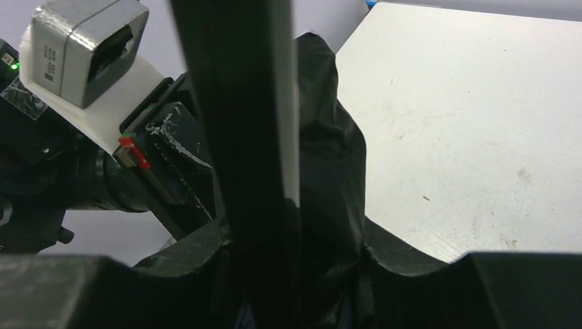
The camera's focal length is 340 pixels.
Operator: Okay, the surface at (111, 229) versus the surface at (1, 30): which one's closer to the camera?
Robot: the surface at (1, 30)
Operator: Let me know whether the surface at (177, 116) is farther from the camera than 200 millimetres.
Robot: no
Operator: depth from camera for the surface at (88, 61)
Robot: ~134 millimetres
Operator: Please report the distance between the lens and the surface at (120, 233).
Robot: ~732 millimetres
